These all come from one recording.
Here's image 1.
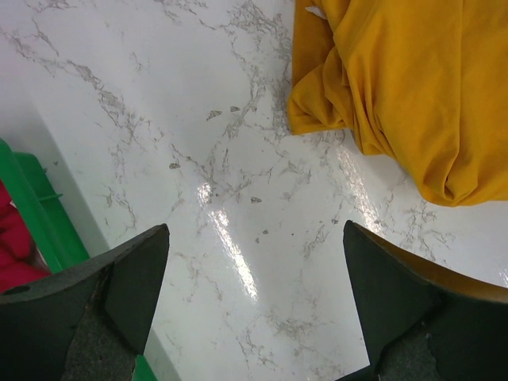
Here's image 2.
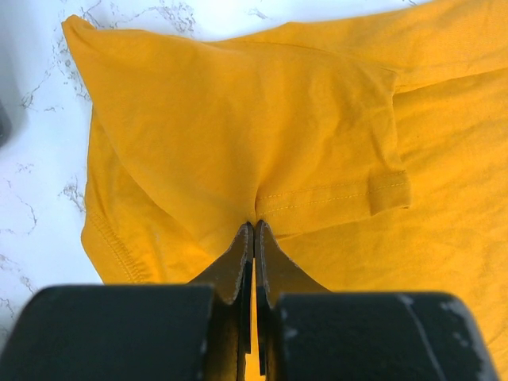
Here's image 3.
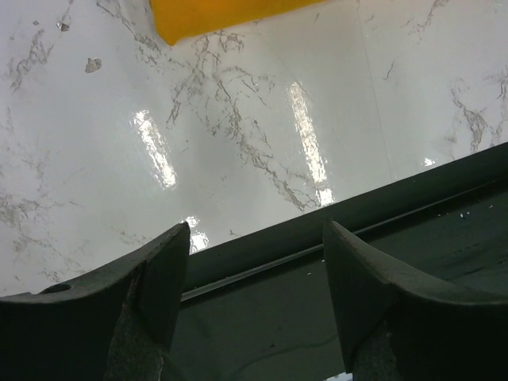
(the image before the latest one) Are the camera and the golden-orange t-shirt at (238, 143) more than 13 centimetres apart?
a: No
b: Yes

b: Yes

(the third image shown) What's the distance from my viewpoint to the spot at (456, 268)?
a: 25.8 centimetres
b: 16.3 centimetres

a: 25.8 centimetres

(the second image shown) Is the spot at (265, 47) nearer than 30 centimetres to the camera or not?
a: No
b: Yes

b: Yes

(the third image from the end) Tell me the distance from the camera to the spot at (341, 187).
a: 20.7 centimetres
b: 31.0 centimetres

b: 31.0 centimetres

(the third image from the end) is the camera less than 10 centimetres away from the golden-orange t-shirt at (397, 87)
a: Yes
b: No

b: No

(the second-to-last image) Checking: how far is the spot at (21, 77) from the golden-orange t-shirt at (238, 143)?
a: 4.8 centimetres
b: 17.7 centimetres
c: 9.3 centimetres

b: 17.7 centimetres

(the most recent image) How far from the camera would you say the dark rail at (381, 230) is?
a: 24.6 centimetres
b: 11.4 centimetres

a: 24.6 centimetres

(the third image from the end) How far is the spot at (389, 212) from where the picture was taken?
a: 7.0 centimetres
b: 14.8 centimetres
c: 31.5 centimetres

c: 31.5 centimetres

